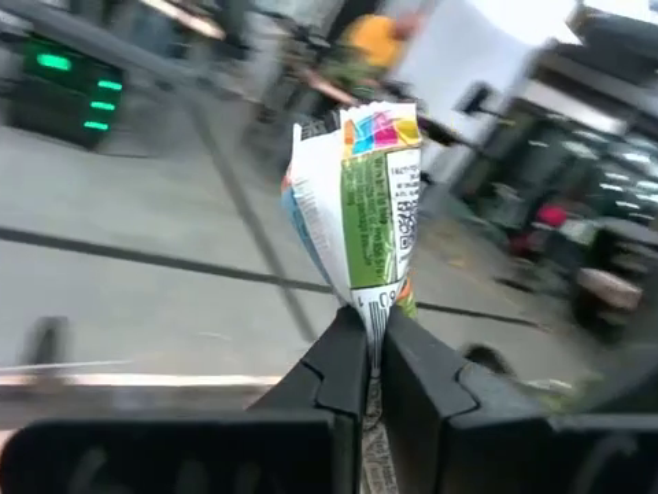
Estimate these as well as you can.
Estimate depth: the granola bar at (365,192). Around 98 millimetres.
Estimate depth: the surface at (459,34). Around 4129 millimetres.
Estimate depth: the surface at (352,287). Around 97 millimetres.
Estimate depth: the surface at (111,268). Around 1807 millimetres.
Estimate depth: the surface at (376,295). Around 96 millimetres.
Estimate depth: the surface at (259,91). Around 4048 millimetres.
